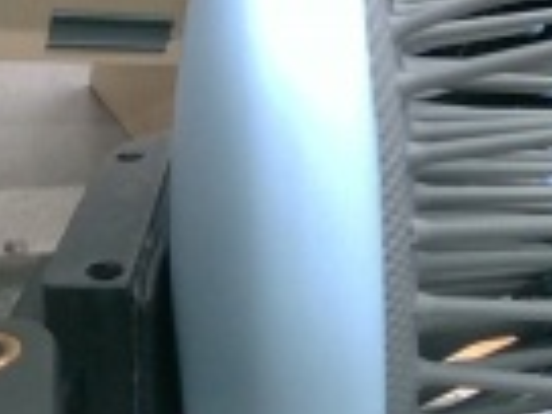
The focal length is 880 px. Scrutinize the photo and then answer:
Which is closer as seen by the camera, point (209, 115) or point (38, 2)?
point (209, 115)

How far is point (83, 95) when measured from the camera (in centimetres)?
203.2

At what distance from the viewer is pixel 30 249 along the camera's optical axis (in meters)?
1.50

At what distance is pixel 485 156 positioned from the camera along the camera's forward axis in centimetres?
9.2

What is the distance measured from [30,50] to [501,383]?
4.503ft

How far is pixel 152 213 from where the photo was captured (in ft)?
0.30

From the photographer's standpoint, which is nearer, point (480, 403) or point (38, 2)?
point (480, 403)

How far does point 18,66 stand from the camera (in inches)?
80.79

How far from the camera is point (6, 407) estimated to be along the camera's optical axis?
0.209ft

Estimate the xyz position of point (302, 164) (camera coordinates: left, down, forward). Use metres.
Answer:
(-0.002, -0.003, 0.069)

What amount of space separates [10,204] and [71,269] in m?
1.58

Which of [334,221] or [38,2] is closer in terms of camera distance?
[334,221]

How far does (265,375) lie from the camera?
70 millimetres

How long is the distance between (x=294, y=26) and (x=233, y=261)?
0.066 feet

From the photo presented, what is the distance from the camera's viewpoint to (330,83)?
71 millimetres

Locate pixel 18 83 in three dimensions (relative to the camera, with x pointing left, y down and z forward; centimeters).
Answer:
(58.8, -28.4, 199.0)

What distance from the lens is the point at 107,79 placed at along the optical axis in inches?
78.80

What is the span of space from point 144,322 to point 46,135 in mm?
1814

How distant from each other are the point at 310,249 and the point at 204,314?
1.2 centimetres

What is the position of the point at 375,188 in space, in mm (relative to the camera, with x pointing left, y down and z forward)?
(-8, -2, 71)

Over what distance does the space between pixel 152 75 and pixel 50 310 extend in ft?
5.81
